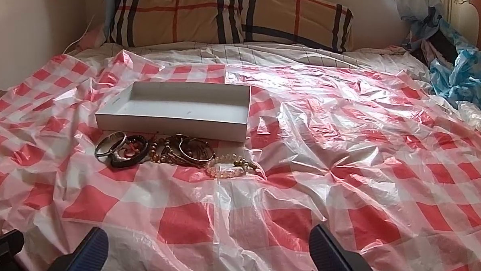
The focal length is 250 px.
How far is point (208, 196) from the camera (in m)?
0.286
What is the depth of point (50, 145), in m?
0.397
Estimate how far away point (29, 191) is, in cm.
28.0
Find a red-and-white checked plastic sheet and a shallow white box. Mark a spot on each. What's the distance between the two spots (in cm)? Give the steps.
Red-and-white checked plastic sheet: pixel (355, 151), depth ≈ 35.2 cm
Shallow white box: pixel (210, 111), depth ≈ 50.8 cm
Gap across the image ≈ 25.1 cm
Depth gap = 50.8 − 35.2 = 15.6 cm
Straight-line distance = √(gap across the image² + depth gap²) = √(25.1² + 15.6²) = 29.6 cm
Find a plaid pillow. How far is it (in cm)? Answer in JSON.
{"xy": [154, 11], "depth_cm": 96.1}
